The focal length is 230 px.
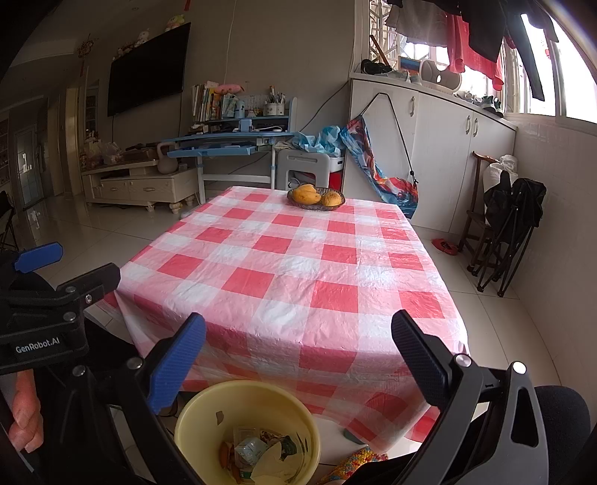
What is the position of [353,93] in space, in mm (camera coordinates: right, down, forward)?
(315, -900, 1061)

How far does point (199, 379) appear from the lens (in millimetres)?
352

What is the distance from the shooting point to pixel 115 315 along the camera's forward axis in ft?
0.933

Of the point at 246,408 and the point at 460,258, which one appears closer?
the point at 246,408

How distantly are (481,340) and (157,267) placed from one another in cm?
110.3

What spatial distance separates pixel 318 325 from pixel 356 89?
52.24 inches

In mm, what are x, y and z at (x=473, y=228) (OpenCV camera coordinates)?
(1167, -148, 1203)

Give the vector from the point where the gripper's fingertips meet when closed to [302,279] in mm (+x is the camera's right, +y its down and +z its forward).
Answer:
(5, 1, 172)

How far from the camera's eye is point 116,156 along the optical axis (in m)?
1.559

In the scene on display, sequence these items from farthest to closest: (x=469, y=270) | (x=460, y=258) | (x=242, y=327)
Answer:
(x=460, y=258)
(x=469, y=270)
(x=242, y=327)

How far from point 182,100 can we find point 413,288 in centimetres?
208.0

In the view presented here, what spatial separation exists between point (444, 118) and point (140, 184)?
86.78 inches

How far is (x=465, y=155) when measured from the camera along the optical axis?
1055mm

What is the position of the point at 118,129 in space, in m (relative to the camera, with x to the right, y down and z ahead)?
(-1.946, -1.315, 1.646)

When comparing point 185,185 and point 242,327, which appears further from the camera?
point 185,185

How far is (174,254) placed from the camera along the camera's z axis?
1.078ft

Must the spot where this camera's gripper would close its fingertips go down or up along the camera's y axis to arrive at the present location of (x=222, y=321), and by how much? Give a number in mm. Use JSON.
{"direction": "down", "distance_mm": 38}

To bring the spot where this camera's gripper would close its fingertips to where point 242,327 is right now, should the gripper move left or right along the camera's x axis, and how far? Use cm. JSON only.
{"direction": "left", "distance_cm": 5.8}

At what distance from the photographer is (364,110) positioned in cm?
109.3

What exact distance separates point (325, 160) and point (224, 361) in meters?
1.162

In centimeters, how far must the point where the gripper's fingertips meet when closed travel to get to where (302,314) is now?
12.0

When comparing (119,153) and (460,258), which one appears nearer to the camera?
(460,258)

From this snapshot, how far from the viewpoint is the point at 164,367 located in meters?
0.069

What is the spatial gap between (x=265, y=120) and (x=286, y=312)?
149.8 cm

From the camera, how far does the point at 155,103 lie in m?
1.476

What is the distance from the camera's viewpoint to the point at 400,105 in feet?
3.357

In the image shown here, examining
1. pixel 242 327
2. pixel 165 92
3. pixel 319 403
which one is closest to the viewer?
pixel 242 327
